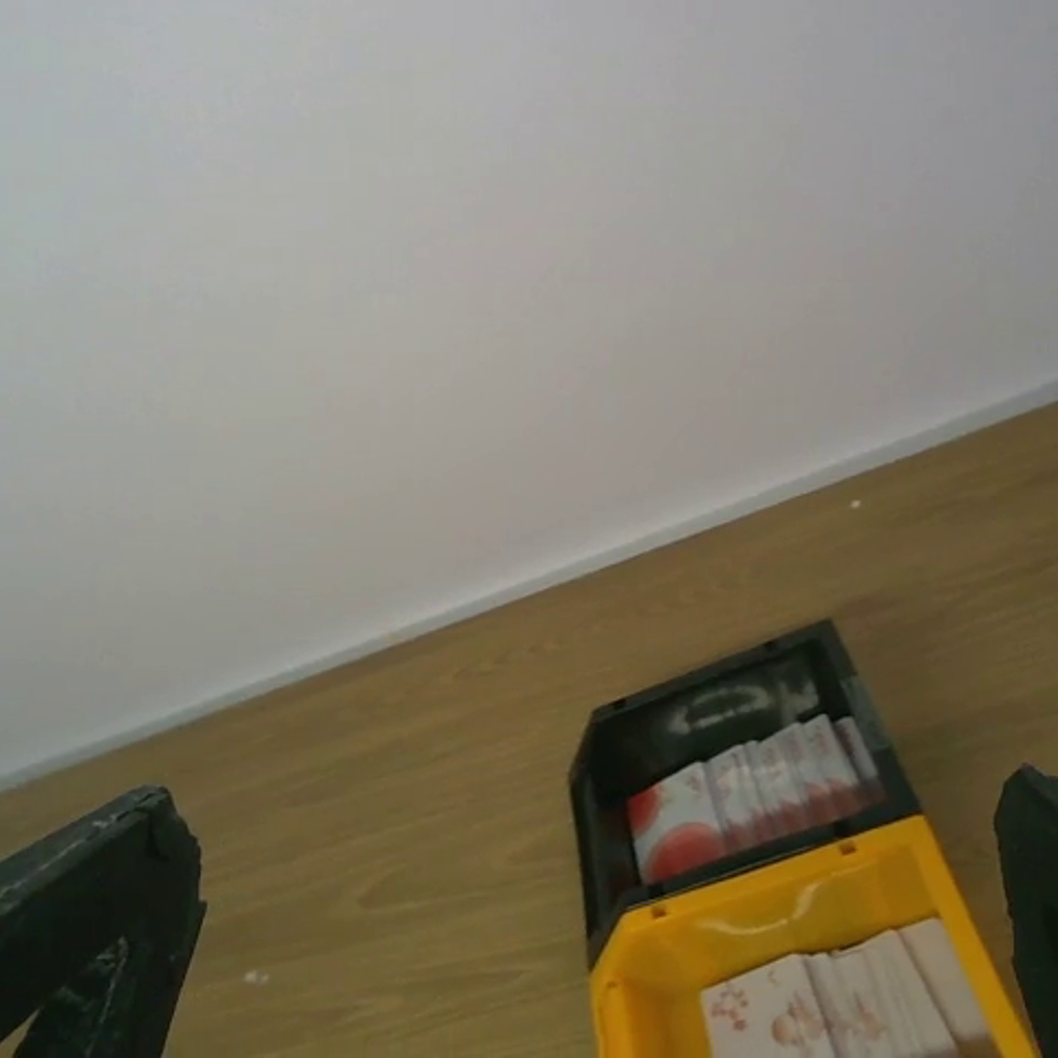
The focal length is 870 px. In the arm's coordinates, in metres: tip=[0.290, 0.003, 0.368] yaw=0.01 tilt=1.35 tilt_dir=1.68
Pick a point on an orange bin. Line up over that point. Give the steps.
Orange bin: pixel (827, 898)
Going straight down, the gripper lands: below the image
Gap right in the image: about -0.024 m
Gap up in the image: about 0.133 m
Image right, in the arm's axes = (cos(yaw), sin(yaw)) = (cos(0.01), sin(0.01)) = (1.000, 0.010)
Image up, in the arm's axes = (-sin(yaw), cos(yaw)) = (-0.010, 1.000)
Move = gap right * image right + gap up * image up = -0.024 * (1.000, 0.010) + 0.133 * (-0.010, 1.000) = (-0.025, 0.133) m
Target = tip + move = (0.290, 0.003) + (-0.025, 0.133) = (0.265, 0.136) m
Length of the move = sqrt((-0.025)^2 + 0.133^2) = 0.135 m
Lined up to begin with (within 0.02 m)? 0.135 >= 0.02, so no
